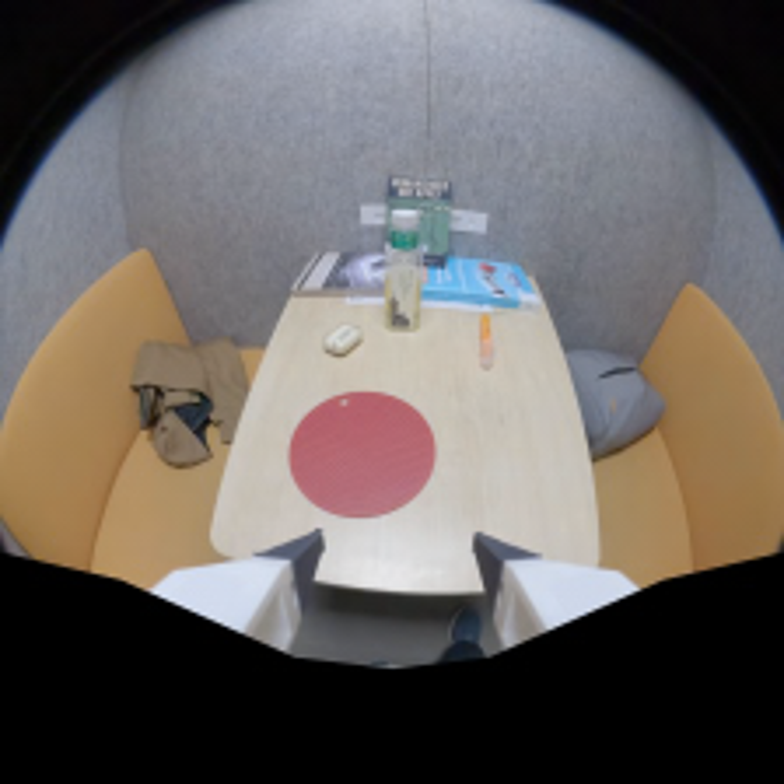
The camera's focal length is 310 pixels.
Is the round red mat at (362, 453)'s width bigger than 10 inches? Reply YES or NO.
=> NO
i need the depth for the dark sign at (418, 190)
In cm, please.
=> It's 55.1 centimetres away.
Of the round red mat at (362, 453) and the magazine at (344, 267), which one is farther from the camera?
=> It's the magazine.
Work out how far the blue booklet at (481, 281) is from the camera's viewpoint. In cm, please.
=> Estimated at 60.2 centimetres.
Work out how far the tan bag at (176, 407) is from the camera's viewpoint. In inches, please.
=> 26.0 inches from the camera.
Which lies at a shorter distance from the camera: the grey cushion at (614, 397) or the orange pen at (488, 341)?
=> That's the orange pen.
